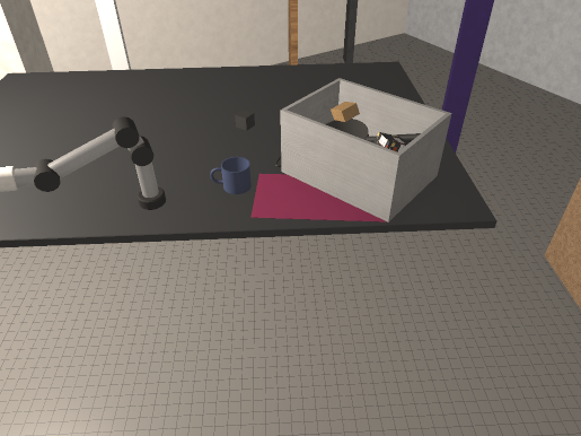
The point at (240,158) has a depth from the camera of 1.45 m.
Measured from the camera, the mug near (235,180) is 1.40 m away.
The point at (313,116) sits 1.52 m from the camera.
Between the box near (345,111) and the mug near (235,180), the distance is 0.42 m.
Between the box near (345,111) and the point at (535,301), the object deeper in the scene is the point at (535,301).
